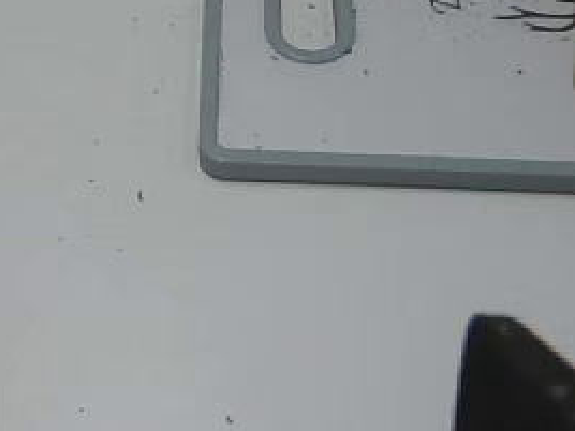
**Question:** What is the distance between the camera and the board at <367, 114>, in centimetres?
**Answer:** approximately 44.2 centimetres

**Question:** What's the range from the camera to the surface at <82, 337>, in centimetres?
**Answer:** approximately 38.1 centimetres

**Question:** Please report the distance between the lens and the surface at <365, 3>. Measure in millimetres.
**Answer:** approximately 481 millimetres

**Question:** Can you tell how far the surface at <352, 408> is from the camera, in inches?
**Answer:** approximately 14.7 inches

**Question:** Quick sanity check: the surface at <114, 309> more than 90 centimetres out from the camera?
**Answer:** no

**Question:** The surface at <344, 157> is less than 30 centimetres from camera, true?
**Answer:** no

